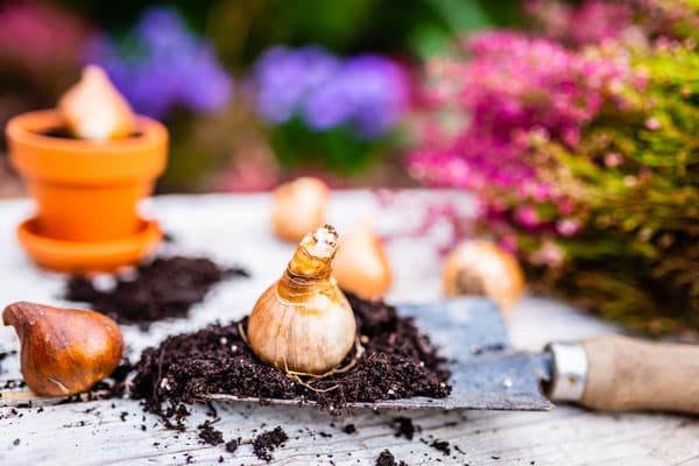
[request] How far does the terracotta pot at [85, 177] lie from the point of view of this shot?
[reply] 26.9in
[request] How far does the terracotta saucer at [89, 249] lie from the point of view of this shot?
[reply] 27.8in
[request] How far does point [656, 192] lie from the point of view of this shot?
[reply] 25.5in
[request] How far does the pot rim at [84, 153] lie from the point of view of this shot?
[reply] 26.6in
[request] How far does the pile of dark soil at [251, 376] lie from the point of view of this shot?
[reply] 21.2in
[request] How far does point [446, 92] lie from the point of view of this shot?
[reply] 30.3in
